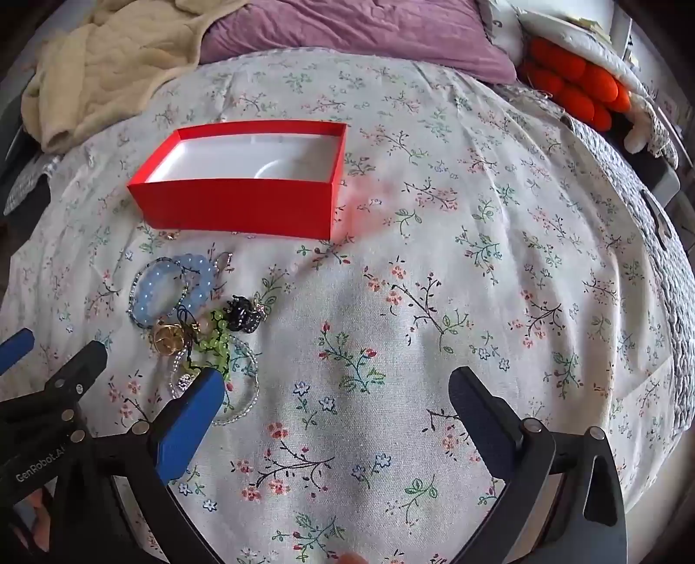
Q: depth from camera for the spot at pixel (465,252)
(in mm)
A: 202 millimeters
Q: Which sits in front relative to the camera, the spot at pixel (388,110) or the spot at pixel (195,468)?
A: The spot at pixel (195,468)
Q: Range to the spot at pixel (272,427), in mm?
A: 141 millimeters
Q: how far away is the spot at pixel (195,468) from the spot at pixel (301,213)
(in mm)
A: 186 millimeters
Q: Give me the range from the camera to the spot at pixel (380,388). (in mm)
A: 152 millimeters
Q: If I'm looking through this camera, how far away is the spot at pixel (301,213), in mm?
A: 183 millimeters
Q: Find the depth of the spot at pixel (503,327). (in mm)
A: 172 millimeters
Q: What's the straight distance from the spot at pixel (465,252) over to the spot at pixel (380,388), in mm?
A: 130 millimeters
